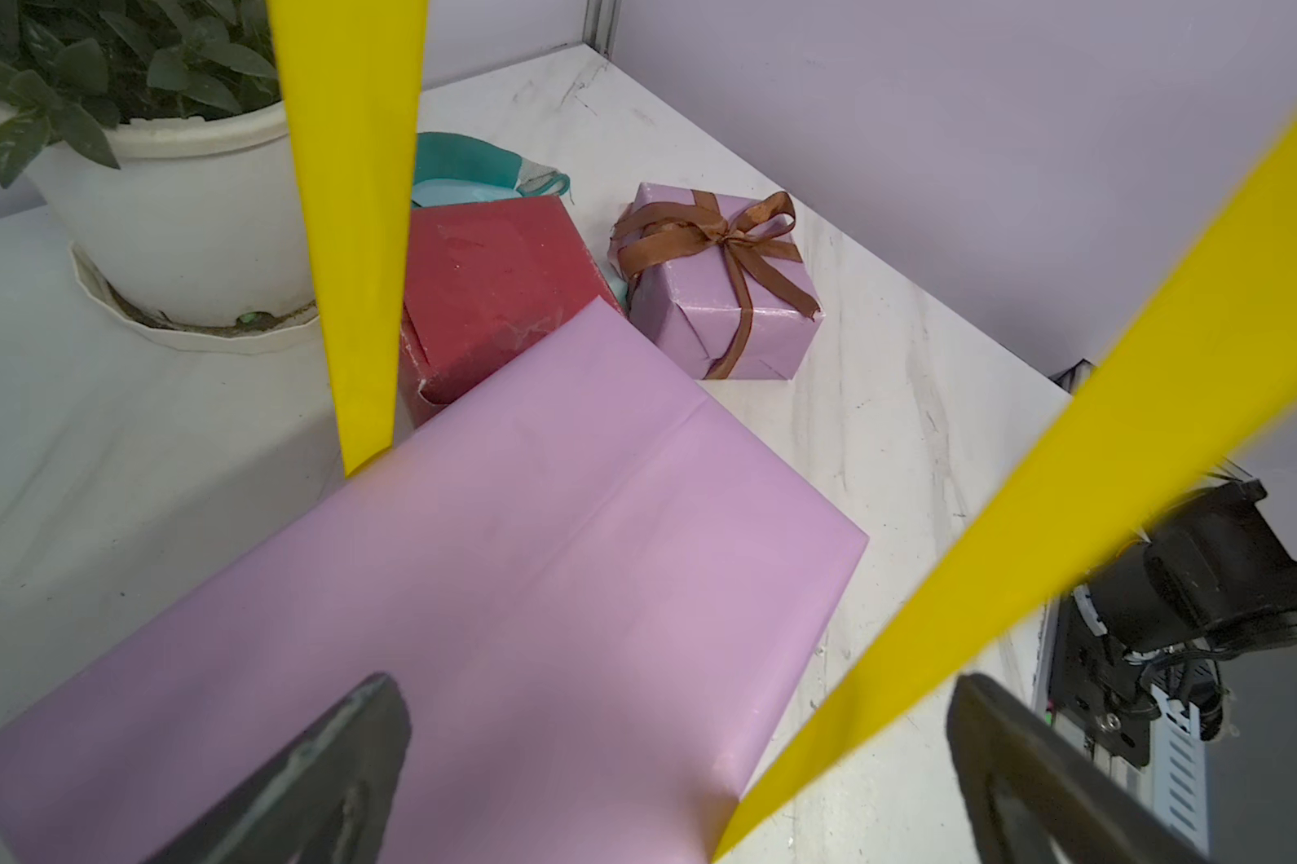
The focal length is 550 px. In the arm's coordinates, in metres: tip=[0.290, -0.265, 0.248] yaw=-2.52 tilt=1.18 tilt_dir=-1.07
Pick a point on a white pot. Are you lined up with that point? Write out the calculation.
White pot: at (187, 235)
Where the gripper would land if lowered vertically: (600, 780)
Offset right in the picture ≈ -0.234 m
Offset up in the picture ≈ 0.223 m
Picture right, in the arm's axes = (cos(yaw), sin(yaw)) = (cos(-2.52), sin(-2.52)) = (-0.813, -0.582)
Picture up, in the arm's axes = (-sin(yaw), cos(yaw)) = (0.582, -0.813)
Move = offset right · picture right + offset up · picture up = -0.234 · (-0.813, -0.582) + 0.223 · (0.582, -0.813) = (0.320, -0.045) m
New position = tip + move = (0.290, -0.265) + (0.320, -0.045) = (0.610, -0.310) m
Distance to move = √(0.320² + (-0.045)²) = 0.323 m
Lined up (within 0.02 m)? 0.323 ≥ 0.02, so no
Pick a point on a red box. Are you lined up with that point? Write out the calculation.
Red box: at (491, 286)
Where the gripper would land if lowered vertically: (600, 780)
Offset right in the picture ≈ -0.083 m
Offset up in the picture ≈ 0.241 m
Picture right, in the arm's axes = (cos(yaw), sin(yaw)) = (cos(-2.52), sin(-2.52)) = (-0.813, -0.582)
Picture up, in the arm's axes = (-sin(yaw), cos(yaw)) = (0.582, -0.813)
Move = offset right · picture right + offset up · picture up = -0.083 · (-0.813, -0.582) + 0.241 · (0.582, -0.813) = (0.208, -0.148) m
New position = tip + move = (0.290, -0.265) + (0.208, -0.148) = (0.498, -0.413) m
Distance to move = √(0.208² + (-0.148)²) = 0.255 m
Lined up (within 0.02 m)? 0.255 ≥ 0.02, so no
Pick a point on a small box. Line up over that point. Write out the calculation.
Small box: at (721, 294)
Where the gripper would land if lowered vertically: (600, 780)
Offset right in the picture ≈ 0.068 m
Offset up in the picture ≈ 0.284 m
Picture right, in the arm's axes = (cos(yaw), sin(yaw)) = (cos(-2.52), sin(-2.52)) = (-0.813, -0.582)
Picture up, in the arm's axes = (-sin(yaw), cos(yaw)) = (0.582, -0.813)
Move = offset right · picture right + offset up · picture up = 0.068 · (-0.813, -0.582) + 0.284 · (0.582, -0.813) = (0.110, -0.270) m
New position = tip + move = (0.290, -0.265) + (0.110, -0.270) = (0.400, -0.535) m
Distance to move = √(0.110² + (-0.270)²) = 0.292 m
Lined up to begin with (within 0.02 m)? 0.292 ≥ 0.02, so no
